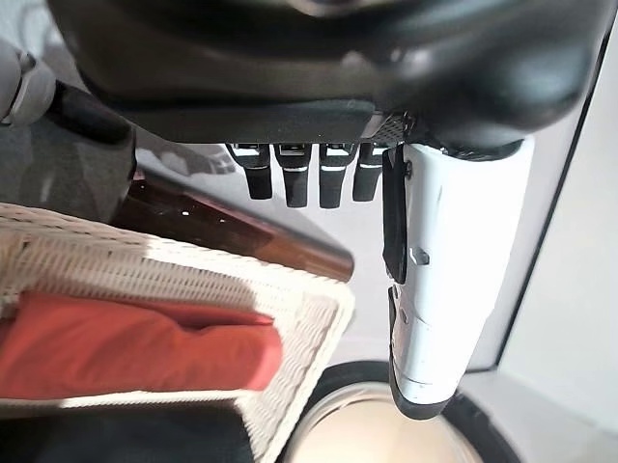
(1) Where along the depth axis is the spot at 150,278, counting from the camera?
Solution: 286 mm.
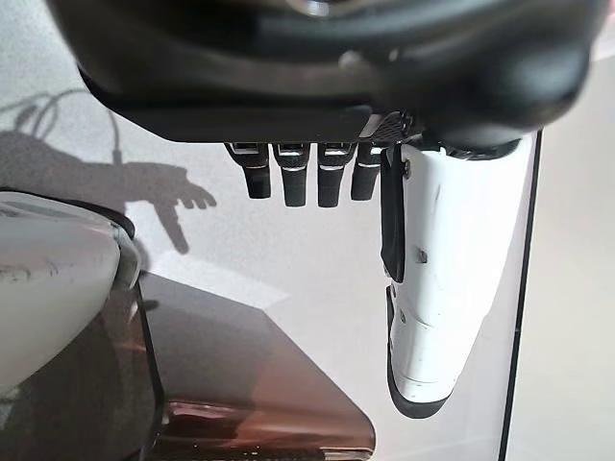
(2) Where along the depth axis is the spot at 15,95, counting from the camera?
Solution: 465 mm.
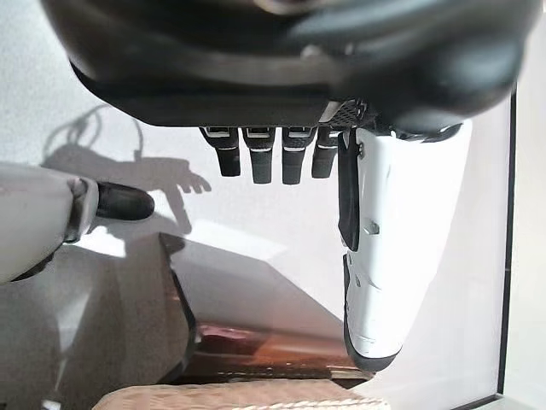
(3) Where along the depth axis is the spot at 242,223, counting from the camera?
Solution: 687 mm.
